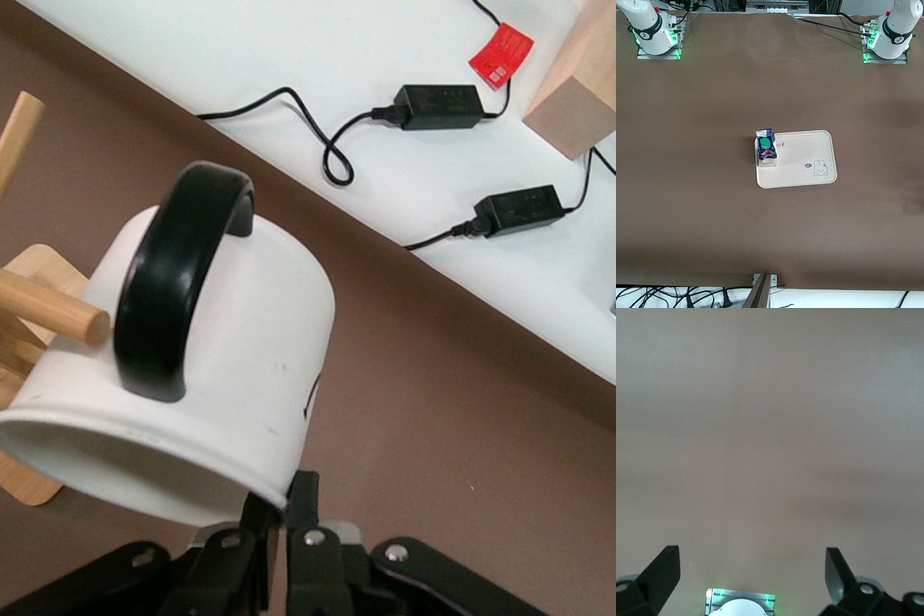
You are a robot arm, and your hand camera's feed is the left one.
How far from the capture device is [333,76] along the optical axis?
23.61 inches

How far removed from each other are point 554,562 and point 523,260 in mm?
344

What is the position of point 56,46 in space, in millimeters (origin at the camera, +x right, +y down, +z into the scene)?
(-253, -262, 502)

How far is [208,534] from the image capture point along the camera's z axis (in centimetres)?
12.8

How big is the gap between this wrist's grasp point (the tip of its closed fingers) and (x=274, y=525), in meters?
0.024

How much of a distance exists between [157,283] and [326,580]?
0.068 m

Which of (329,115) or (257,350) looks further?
(329,115)

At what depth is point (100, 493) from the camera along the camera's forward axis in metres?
0.173

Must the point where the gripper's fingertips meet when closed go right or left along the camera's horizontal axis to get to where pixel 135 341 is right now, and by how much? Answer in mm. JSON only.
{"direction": "left", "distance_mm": 30}

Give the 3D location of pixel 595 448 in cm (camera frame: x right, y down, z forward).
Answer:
(33.2, 16.2, 56.2)

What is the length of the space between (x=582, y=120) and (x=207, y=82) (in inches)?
18.65

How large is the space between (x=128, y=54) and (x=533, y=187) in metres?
0.495

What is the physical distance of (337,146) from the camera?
0.577 metres

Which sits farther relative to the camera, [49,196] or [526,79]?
[526,79]

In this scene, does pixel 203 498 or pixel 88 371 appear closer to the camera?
pixel 88 371

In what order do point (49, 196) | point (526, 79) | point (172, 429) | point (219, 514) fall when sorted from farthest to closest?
point (526, 79), point (49, 196), point (219, 514), point (172, 429)

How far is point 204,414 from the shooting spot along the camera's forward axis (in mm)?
124

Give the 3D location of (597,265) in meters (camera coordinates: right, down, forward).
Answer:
(0.384, -0.057, 0.649)

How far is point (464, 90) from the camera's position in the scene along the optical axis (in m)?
0.622

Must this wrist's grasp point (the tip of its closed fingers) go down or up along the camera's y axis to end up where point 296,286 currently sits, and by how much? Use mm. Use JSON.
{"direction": "up", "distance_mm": 71}

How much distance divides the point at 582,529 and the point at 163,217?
1.940 ft

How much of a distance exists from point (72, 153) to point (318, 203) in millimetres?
247

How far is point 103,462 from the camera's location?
175 mm

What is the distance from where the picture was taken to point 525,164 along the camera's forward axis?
0.658 meters

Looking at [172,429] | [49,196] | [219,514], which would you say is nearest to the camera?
[172,429]

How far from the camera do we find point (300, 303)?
155 mm

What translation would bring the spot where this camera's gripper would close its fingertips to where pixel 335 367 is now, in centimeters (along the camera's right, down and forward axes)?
(3.5, -0.4, 33.3)
